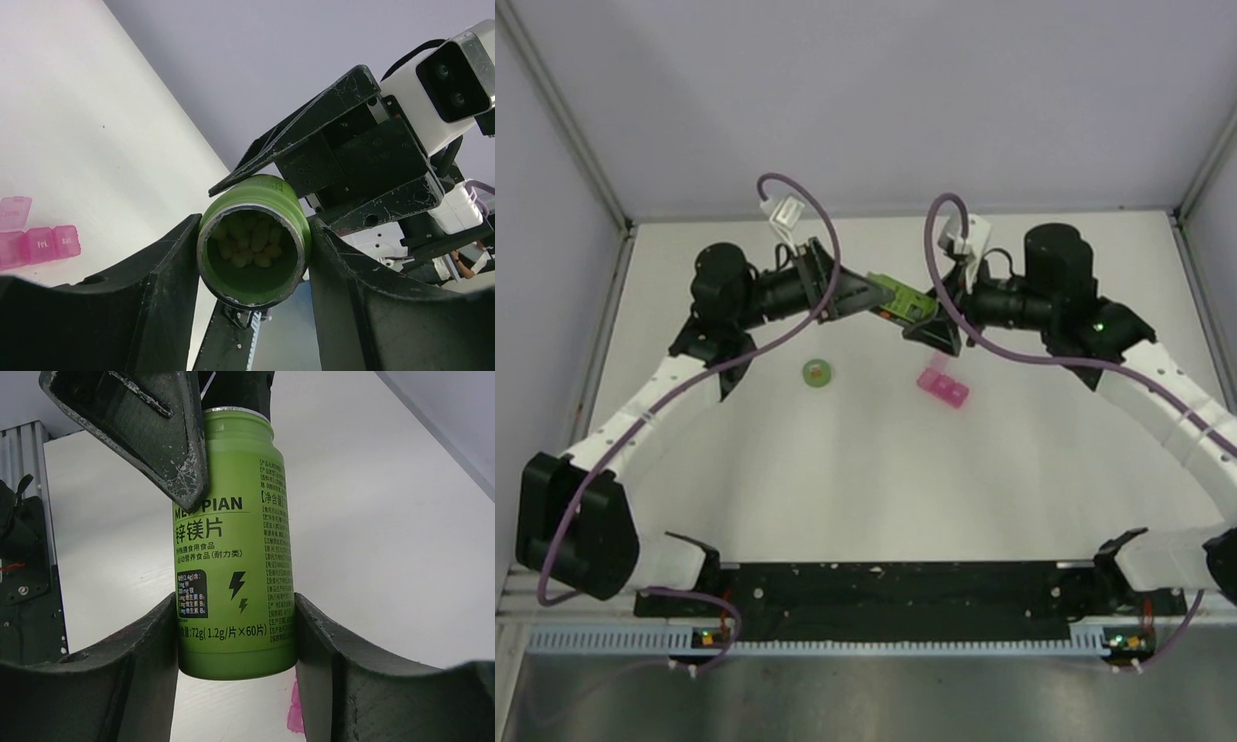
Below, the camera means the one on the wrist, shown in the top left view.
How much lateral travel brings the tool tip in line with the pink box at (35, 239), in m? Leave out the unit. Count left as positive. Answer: +0.246
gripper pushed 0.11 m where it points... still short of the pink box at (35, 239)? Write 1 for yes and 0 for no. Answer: 0
